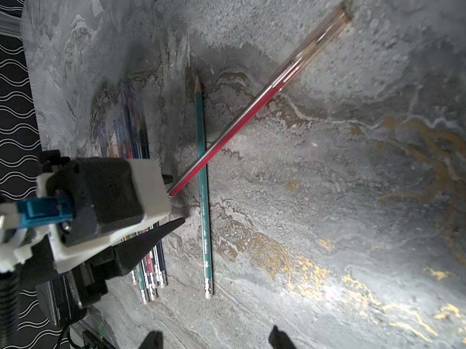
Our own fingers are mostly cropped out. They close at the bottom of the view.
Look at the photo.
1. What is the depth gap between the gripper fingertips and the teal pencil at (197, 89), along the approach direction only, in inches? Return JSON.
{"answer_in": 6.6}
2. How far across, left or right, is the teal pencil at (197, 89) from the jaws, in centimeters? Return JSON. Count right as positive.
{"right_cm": -2.1}
